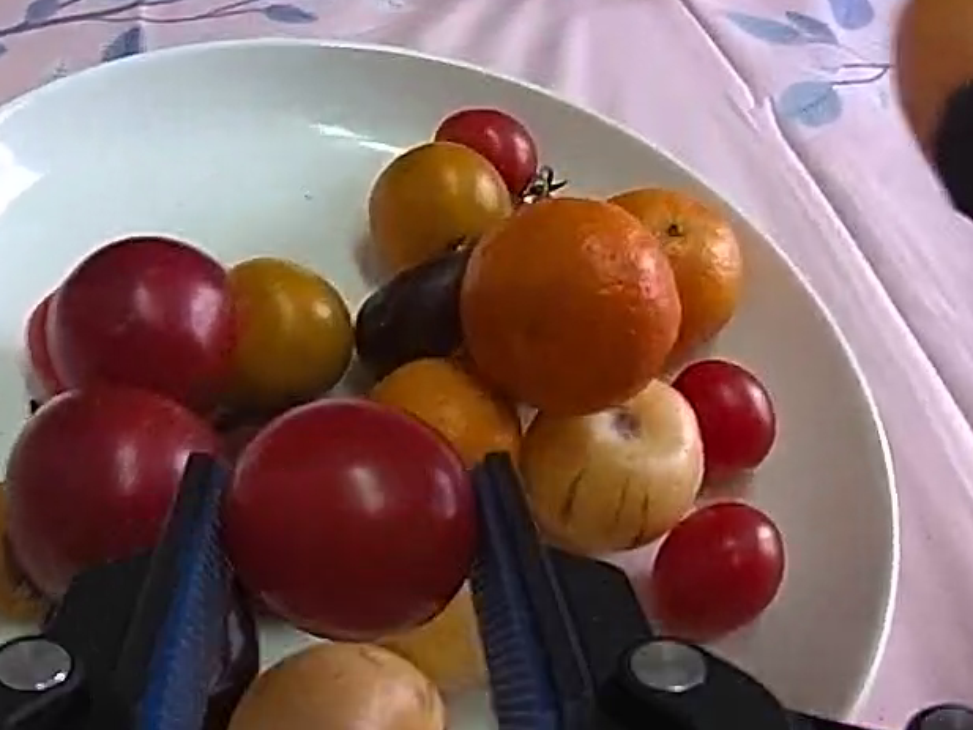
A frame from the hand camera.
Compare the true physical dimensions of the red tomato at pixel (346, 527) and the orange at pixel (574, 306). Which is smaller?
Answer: The red tomato
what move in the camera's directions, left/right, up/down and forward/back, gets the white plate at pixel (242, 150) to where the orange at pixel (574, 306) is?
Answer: Right 75 mm, then down 40 mm, then back 102 mm
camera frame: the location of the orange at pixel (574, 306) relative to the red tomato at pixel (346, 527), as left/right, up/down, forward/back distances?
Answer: Right 45 mm, then up 19 mm, then forward 82 mm
